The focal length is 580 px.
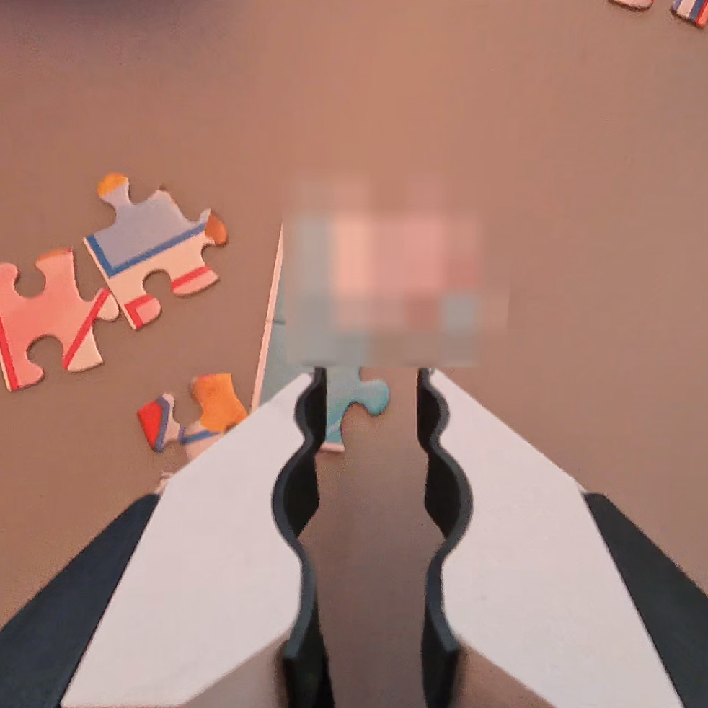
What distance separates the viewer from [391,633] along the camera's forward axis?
0.581 feet

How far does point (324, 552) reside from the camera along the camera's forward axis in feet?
0.600

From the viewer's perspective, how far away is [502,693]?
0.198 ft

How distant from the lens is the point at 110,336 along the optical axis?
0.200 metres

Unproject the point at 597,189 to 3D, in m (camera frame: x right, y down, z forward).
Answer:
(0.081, -0.052, 0.199)

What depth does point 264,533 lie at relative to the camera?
84 millimetres

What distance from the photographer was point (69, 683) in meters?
0.062

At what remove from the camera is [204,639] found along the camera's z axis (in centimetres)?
6.7

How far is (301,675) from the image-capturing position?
6.8 cm

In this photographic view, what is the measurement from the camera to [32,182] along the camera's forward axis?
0.688 ft
